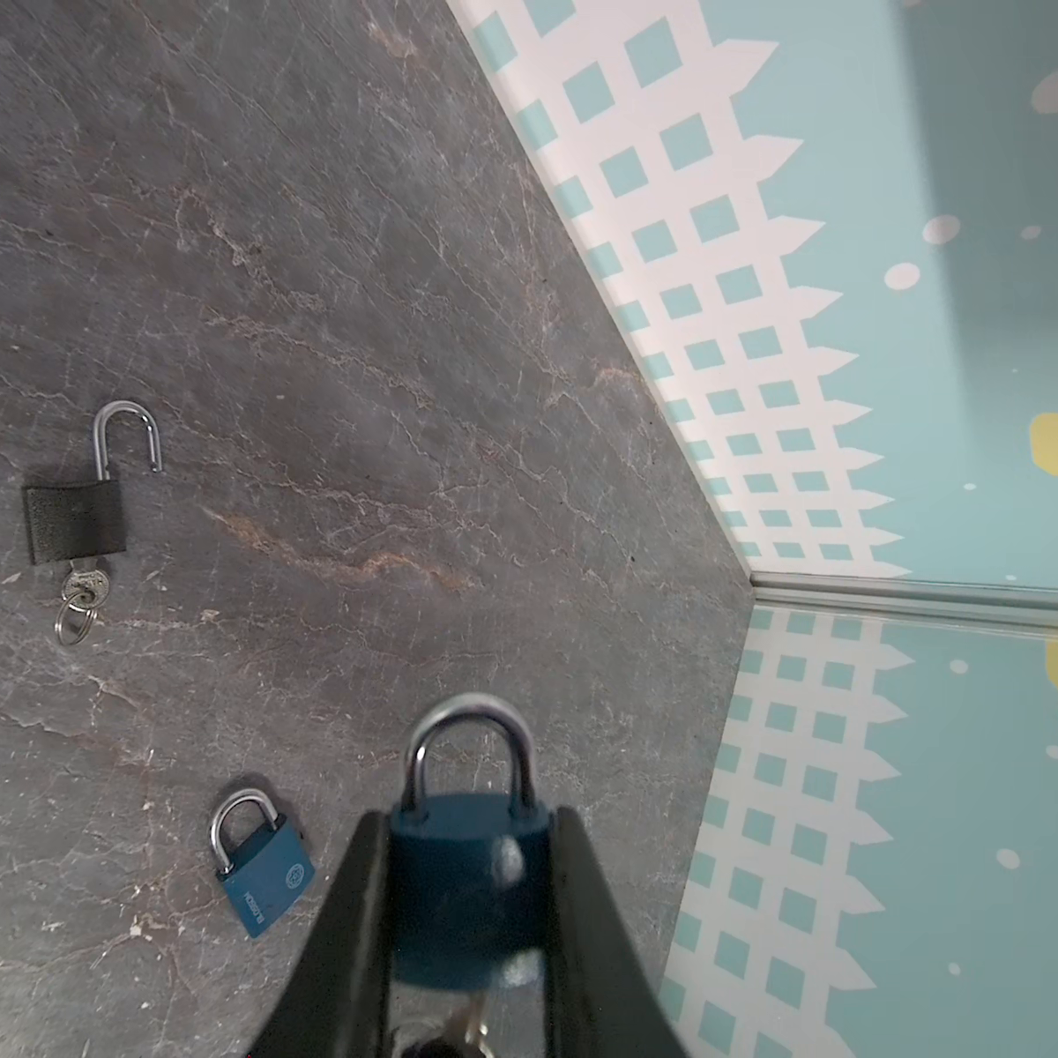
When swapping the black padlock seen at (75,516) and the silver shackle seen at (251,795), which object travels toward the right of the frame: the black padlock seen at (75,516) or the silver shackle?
the black padlock
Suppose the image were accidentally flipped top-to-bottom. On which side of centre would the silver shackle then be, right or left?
left
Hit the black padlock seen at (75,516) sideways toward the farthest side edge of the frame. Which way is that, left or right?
right
